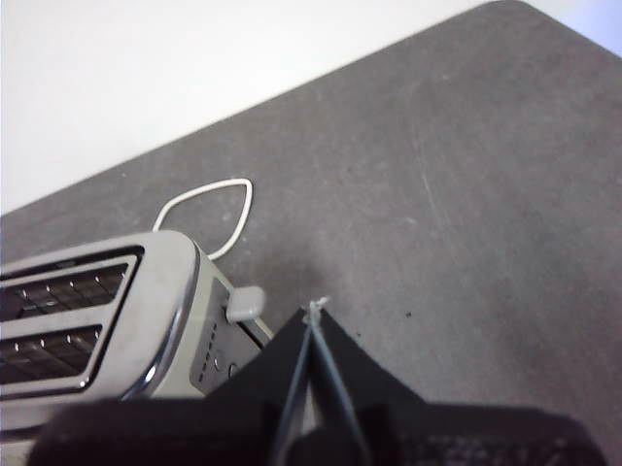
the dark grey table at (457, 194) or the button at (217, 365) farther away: The dark grey table.
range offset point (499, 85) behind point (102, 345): 31.5 cm.
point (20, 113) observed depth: 72.9 cm.
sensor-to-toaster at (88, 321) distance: 29.7 cm.
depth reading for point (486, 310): 39.9 cm.
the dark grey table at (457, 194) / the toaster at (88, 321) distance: 38.5 cm.
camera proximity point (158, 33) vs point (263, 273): Point (263, 273).
